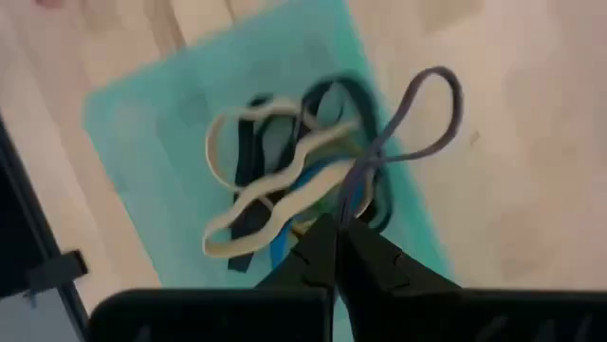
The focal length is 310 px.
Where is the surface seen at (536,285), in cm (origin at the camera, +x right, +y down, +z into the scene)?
(19.6, 9.5, 25.7)

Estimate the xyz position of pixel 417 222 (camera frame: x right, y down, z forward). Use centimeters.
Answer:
(9.5, 4.2, 25.8)

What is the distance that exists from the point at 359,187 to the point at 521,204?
0.138 metres

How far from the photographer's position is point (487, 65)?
24.1 centimetres

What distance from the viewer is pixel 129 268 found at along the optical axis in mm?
282

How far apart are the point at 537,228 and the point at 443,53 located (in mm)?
163

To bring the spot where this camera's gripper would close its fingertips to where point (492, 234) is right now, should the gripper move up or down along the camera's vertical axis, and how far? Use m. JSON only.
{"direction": "down", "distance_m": 0.033}

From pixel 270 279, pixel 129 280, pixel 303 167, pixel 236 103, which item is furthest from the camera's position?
pixel 129 280

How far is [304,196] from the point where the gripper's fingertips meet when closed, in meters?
0.107

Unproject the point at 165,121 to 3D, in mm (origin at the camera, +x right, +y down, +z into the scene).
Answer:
(-121, -45, 264)

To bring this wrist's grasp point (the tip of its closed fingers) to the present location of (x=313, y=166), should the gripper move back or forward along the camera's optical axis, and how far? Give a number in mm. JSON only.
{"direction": "forward", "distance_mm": 119}

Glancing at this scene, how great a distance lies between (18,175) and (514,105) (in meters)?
0.436

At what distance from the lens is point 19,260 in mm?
288

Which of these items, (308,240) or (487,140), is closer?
(308,240)

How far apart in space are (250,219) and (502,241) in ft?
0.690

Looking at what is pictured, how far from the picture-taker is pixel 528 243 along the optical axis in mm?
254

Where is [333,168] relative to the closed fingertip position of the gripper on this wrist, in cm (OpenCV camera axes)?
(1.0, -2.2, 10.8)

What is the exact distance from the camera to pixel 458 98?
0.245 m

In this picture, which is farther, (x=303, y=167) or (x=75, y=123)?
(x=75, y=123)

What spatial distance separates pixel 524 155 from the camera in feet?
0.808

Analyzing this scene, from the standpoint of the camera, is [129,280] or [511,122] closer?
[511,122]

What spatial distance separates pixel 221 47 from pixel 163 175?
12.1 cm

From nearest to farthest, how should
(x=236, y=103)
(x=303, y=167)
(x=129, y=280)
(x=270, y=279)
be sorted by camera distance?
(x=270, y=279) → (x=303, y=167) → (x=236, y=103) → (x=129, y=280)

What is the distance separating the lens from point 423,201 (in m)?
0.256

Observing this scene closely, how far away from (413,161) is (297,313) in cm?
23.8

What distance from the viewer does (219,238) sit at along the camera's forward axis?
27.0cm

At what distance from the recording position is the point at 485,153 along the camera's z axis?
0.248 metres
